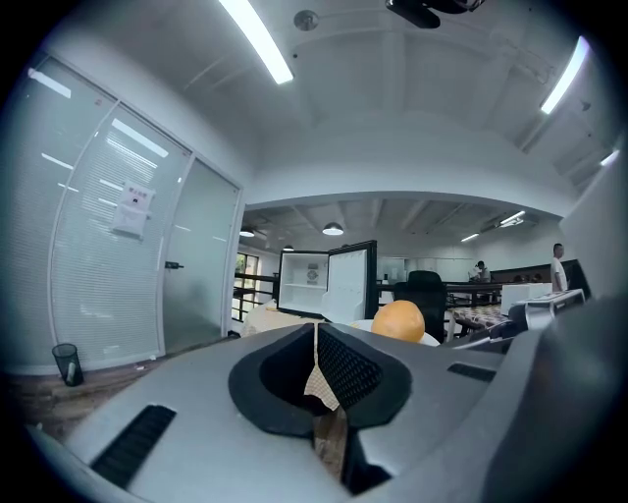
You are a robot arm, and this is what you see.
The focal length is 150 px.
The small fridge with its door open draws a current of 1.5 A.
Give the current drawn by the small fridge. The small fridge draws 1.5 A.
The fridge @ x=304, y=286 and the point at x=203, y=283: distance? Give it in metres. 1.52 metres
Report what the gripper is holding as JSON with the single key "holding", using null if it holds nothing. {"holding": null}
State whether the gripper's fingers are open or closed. The gripper's fingers are closed, or very nearly so.
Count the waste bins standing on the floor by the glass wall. One waste bin
